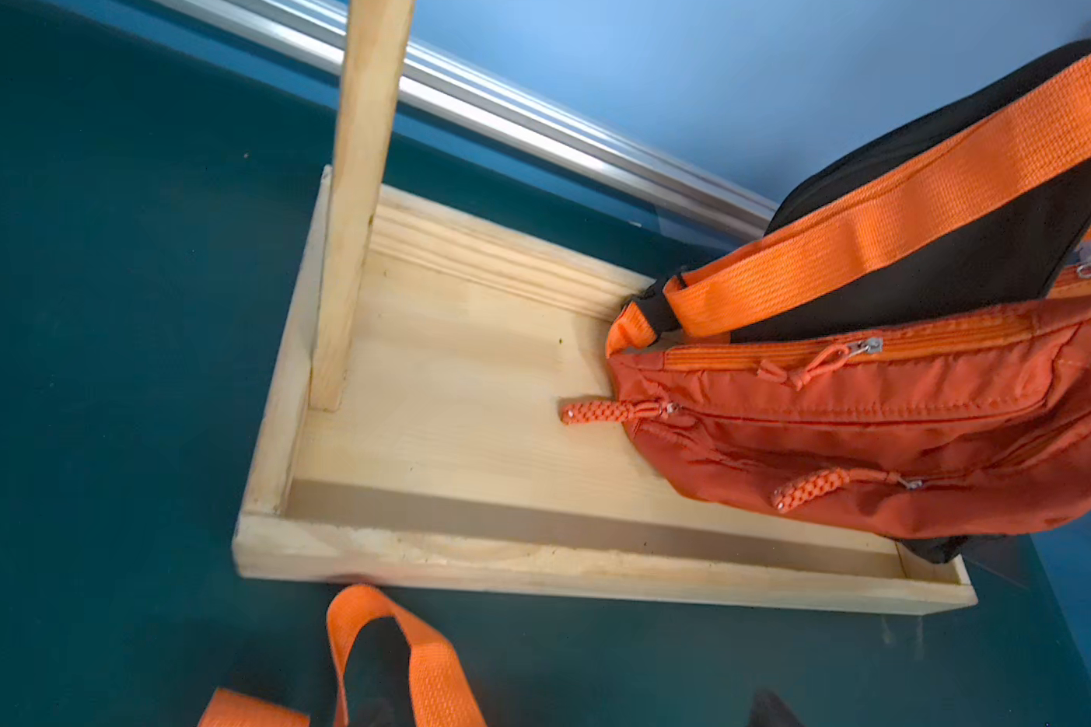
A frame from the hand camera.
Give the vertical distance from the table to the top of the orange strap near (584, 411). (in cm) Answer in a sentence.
It reaches 3.2 centimetres.
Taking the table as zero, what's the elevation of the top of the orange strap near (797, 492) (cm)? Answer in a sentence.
Its top is 12.7 centimetres up.
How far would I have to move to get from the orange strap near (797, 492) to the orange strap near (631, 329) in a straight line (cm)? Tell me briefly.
Around 16.3 centimetres, point to point.
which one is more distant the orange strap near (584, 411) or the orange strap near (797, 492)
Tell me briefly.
The orange strap near (584, 411), I'd say.
